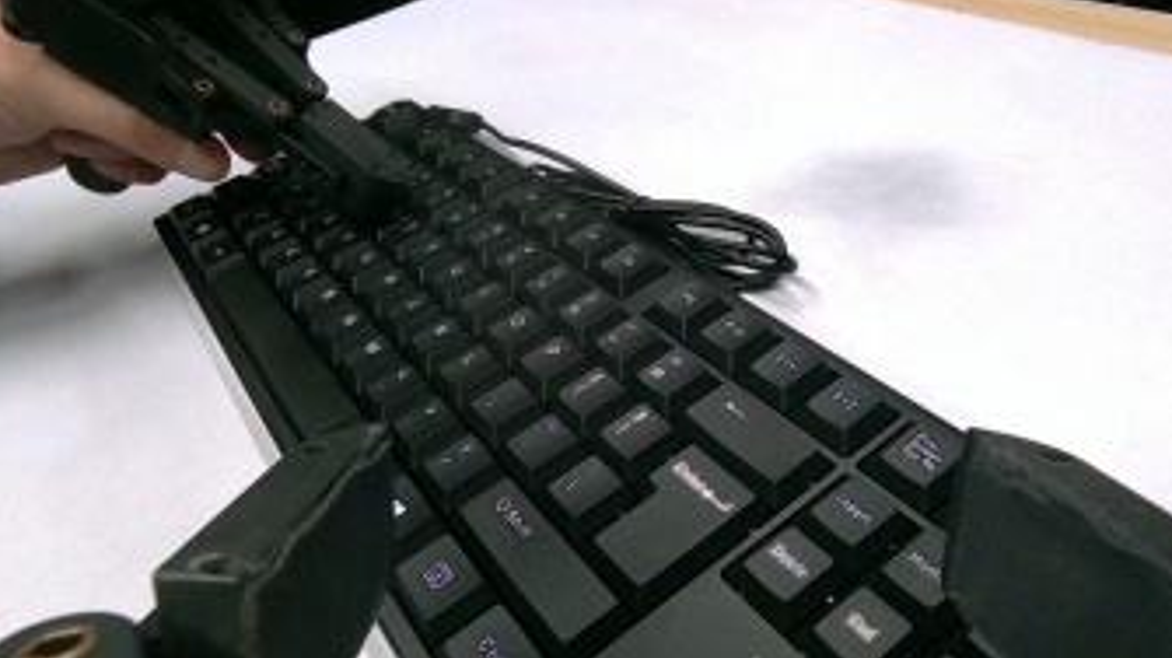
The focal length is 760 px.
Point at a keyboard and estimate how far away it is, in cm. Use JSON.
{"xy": [690, 656], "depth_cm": 14.8}
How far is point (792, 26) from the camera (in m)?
0.403
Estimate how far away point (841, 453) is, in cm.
17.4
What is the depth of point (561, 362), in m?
0.208
